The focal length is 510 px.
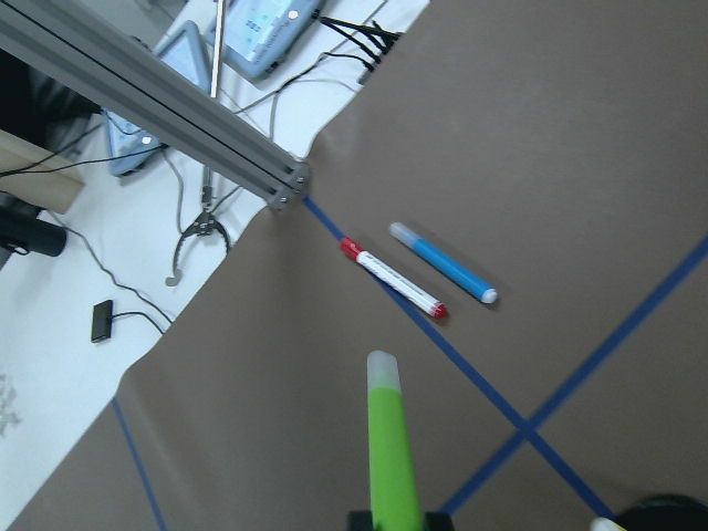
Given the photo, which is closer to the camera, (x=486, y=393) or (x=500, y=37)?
(x=486, y=393)

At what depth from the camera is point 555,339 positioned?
0.430 m

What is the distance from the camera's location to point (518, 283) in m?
0.461

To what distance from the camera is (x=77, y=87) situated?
425 millimetres

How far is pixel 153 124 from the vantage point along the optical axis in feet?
1.576

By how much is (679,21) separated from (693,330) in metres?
0.277

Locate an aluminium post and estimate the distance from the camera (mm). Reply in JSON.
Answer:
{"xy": [167, 105], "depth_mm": 477}

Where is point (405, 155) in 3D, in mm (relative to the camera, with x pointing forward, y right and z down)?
(567, 57, -120)

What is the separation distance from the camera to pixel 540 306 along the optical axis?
17.50 inches

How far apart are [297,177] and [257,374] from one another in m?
0.238

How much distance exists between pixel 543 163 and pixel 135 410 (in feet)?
1.937

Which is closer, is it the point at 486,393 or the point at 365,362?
the point at 486,393

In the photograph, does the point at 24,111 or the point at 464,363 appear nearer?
the point at 464,363

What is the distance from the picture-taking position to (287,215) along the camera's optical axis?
0.635 meters

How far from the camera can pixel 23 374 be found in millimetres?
1060

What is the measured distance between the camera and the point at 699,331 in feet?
1.241

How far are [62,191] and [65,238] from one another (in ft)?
0.337

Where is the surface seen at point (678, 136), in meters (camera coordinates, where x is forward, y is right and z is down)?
(0.425, 0.271, -0.106)
